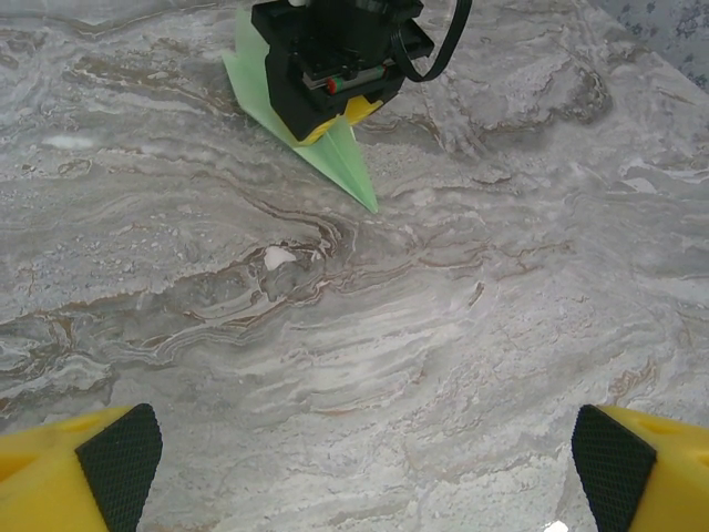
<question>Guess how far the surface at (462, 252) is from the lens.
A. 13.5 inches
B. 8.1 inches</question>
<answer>A</answer>
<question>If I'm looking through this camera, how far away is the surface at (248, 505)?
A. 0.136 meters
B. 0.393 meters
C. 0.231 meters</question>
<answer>C</answer>
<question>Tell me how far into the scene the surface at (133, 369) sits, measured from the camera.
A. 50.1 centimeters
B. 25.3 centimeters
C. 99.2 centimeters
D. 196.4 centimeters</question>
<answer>B</answer>
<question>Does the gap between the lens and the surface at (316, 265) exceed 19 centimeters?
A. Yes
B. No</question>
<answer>A</answer>
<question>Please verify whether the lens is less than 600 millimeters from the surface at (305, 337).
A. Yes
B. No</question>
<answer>A</answer>
